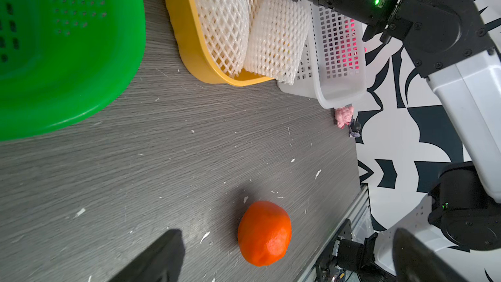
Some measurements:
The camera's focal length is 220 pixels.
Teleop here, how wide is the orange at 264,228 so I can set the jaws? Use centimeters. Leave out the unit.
7.1
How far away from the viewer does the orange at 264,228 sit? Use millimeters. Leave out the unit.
281
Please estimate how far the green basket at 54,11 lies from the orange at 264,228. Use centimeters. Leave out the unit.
28.2
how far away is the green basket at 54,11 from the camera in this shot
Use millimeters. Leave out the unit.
165
